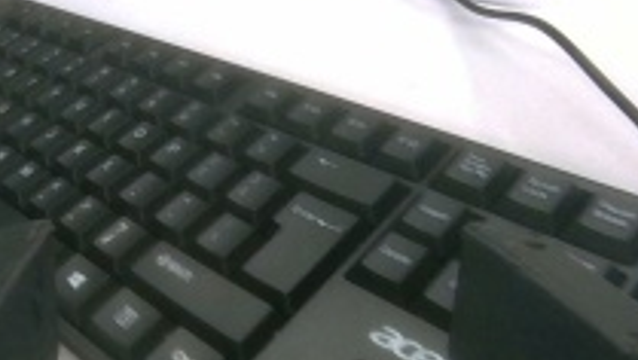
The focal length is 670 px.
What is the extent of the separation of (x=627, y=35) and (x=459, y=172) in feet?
0.405

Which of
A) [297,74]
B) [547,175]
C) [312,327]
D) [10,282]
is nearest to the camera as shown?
[10,282]

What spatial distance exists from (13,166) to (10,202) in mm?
16

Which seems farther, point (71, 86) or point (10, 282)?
point (71, 86)

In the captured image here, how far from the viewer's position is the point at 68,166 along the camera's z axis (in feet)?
0.746

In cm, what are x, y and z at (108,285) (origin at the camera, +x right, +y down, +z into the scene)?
(-6.2, 3.1, 18.7)

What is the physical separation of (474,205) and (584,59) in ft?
0.301

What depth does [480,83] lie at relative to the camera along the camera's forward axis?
0.272 meters

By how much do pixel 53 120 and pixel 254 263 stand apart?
0.125m

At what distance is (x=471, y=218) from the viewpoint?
19.2 cm

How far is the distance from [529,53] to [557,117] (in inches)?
1.64

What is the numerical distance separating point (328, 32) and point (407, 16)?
0.117 feet

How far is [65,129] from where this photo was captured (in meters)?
0.245

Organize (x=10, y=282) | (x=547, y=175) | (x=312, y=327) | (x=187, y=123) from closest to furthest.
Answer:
(x=10, y=282) < (x=312, y=327) < (x=547, y=175) < (x=187, y=123)

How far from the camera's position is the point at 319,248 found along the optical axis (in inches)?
7.36

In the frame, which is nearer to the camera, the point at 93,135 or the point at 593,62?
the point at 93,135

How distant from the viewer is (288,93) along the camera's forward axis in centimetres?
24.2

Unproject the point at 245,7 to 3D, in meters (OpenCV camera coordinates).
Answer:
(-0.039, -0.089, 0.347)

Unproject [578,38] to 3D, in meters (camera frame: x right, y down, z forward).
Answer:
(0.099, -0.055, 0.286)

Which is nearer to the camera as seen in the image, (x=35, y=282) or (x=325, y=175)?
(x=35, y=282)

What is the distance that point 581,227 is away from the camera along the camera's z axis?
18.3 centimetres

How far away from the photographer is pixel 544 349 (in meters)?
0.081

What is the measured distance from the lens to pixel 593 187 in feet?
0.636
